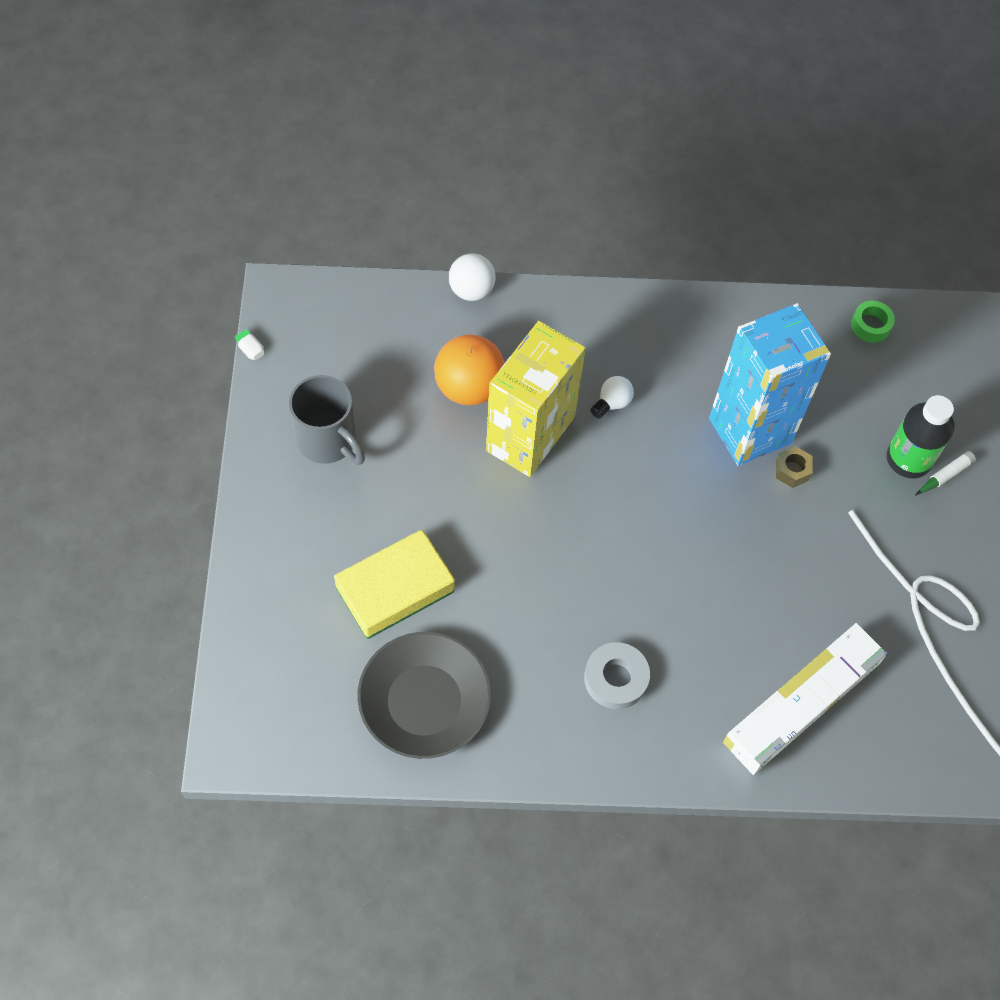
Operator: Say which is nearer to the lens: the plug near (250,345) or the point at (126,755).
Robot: the plug near (250,345)
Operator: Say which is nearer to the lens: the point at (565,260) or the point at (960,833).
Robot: the point at (960,833)
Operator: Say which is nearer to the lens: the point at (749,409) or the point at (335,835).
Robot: the point at (749,409)
